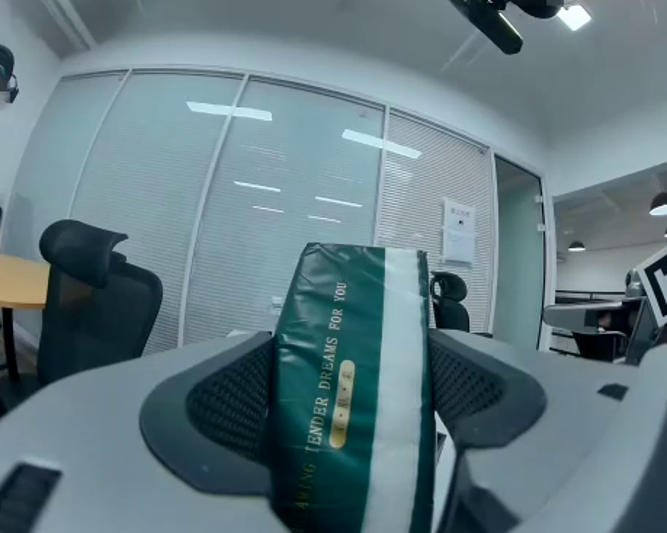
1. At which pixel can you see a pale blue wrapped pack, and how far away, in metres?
No pale blue wrapped pack in this image
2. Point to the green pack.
<350, 418>
